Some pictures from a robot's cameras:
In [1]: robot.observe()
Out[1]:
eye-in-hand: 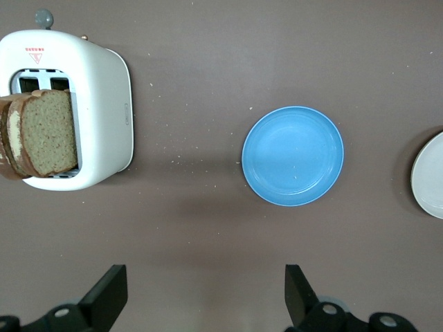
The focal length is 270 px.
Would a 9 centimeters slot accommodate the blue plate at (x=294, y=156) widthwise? no
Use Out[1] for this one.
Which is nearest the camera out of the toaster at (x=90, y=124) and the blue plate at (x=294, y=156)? the toaster
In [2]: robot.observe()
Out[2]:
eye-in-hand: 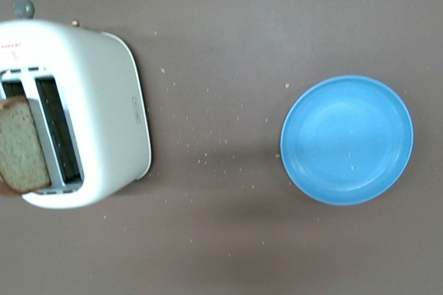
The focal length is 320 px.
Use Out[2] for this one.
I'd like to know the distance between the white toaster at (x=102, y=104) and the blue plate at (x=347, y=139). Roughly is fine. about 35 centimeters
